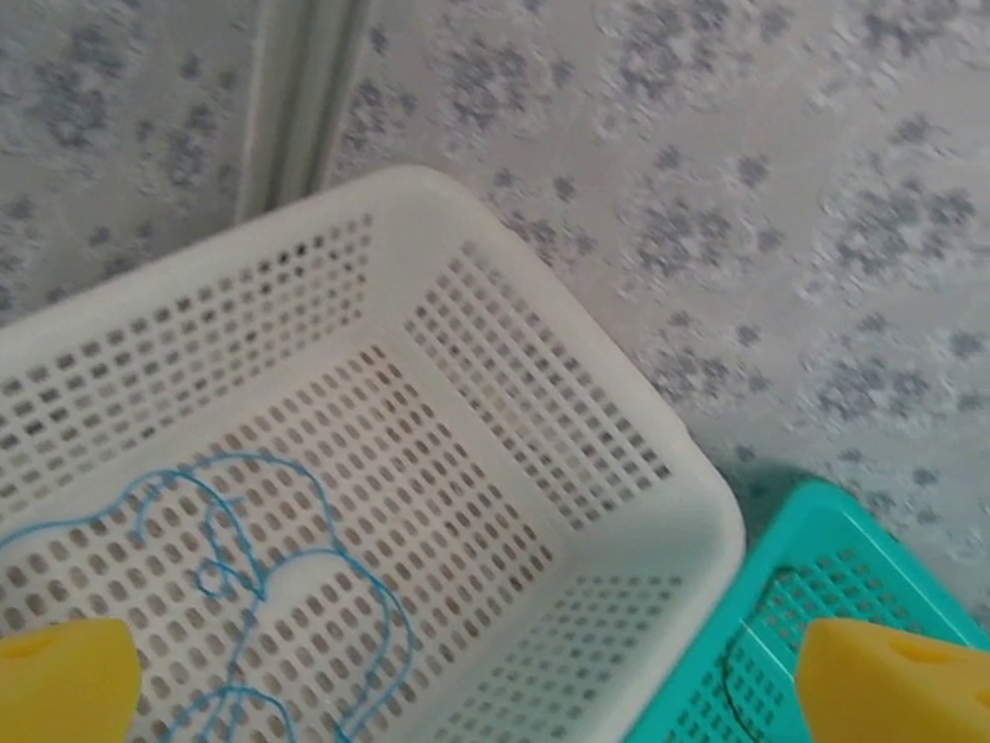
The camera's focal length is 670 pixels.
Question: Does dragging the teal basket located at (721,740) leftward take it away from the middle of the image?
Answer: no

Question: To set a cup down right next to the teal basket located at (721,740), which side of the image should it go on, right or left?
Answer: right

